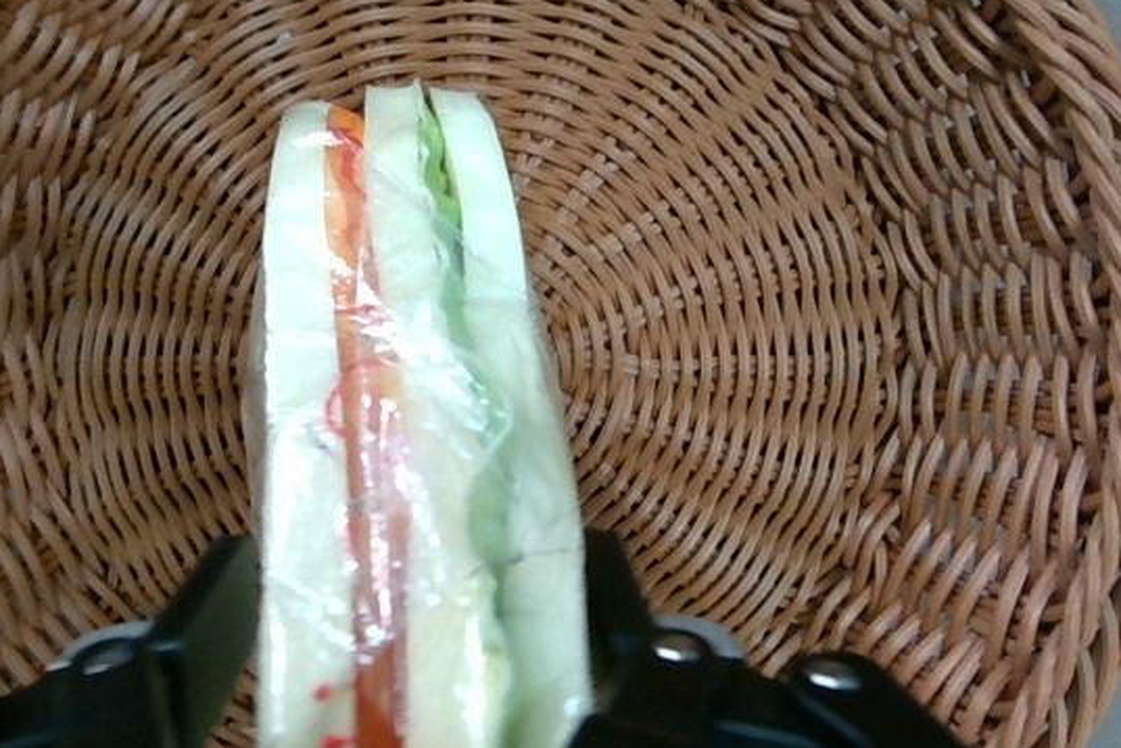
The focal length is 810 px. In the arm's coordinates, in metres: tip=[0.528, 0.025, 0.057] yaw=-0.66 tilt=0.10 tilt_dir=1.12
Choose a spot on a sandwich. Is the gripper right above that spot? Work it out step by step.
Sandwich: pixel (414, 485)
Spot straight below the gripper: (409, 526)
Offset right in the image: about 0.003 m
Offset up in the image: about 0.020 m
Image right, in the arm's axes = (cos(yaw), sin(yaw)) = (cos(-0.66), sin(-0.66)) = (0.790, -0.613)
Image up, in the arm's axes = (-sin(yaw), cos(yaw)) = (0.613, 0.790)
Move = offset right * image right + offset up * image up = 0.003 * (0.790, -0.613) + 0.020 * (0.613, 0.790) = (0.015, 0.014) m
New position = tip + move = (0.528, 0.025) + (0.015, 0.014) = (0.543, 0.039) m
Length of the move = sqrt(0.015^2 + 0.014^2) = 0.021 m
Lined up (within 0.02 m)? 0.021 >= 0.02, so no
